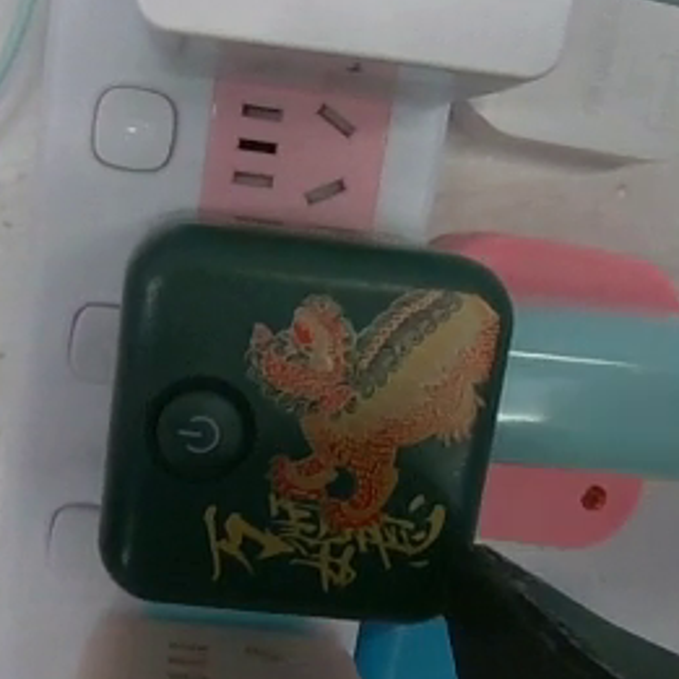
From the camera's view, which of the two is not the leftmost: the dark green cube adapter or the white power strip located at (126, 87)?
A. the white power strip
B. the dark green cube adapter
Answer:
B.
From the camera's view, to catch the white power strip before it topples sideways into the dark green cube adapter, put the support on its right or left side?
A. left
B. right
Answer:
B.
